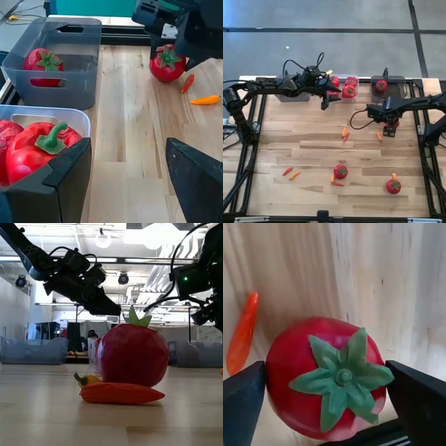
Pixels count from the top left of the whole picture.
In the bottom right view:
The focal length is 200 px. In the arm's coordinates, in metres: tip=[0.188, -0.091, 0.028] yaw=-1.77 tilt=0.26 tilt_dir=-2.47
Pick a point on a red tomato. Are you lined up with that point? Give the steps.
Red tomato: pixel (324, 377)
Going straight down, the gripper lands at: (328, 369)
Gap right in the image ≈ -0.009 m
Gap up in the image ≈ 0.014 m (measured parallel to the ground, though from here the point appears below the landing spot)
Image right, in the arm's axes = (cos(yaw), sin(yaw)) = (cos(-1.77), sin(-1.77)) = (-0.198, -0.980)
Image up, in the arm's axes = (-sin(yaw), cos(yaw)) = (0.980, -0.198)
Move = gap right × image right + gap up × image up = -0.009 × (-0.198, -0.980) + 0.014 × (0.980, -0.198) = (0.016, 0.006) m
Goal = tip + move = (0.188, -0.091) + (0.016, 0.006) = (0.204, -0.085) m
Distance to move = √(0.016² + 0.006²) = 0.017 m
Lined up (within 0.02 m)? 0.017 < 0.02, so yes
